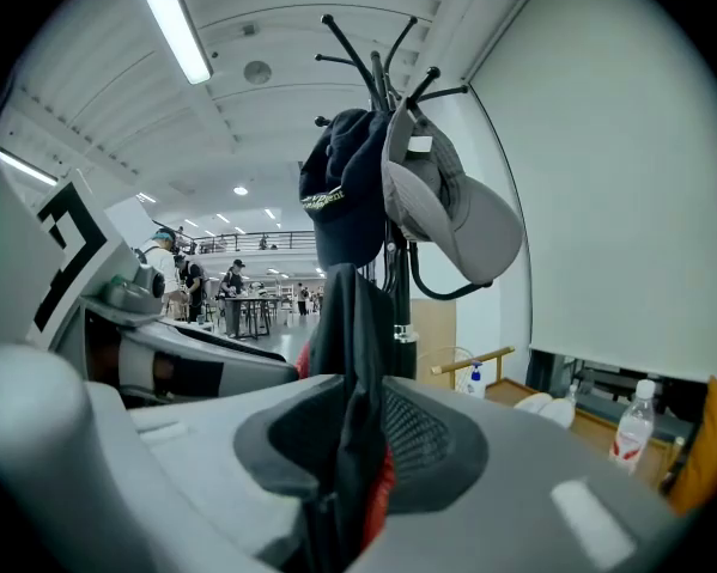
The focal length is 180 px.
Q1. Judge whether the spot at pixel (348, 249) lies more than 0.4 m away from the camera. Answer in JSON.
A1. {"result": false}

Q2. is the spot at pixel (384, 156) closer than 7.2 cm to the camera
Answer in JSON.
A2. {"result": false}

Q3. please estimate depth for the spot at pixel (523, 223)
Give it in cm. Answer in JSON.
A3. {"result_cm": 68.7}

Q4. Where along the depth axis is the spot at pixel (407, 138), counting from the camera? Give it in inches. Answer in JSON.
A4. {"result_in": 7.8}

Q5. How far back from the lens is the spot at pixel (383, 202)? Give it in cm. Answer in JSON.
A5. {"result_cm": 23.1}

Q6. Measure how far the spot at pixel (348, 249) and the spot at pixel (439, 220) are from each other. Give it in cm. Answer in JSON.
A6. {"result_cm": 13.9}

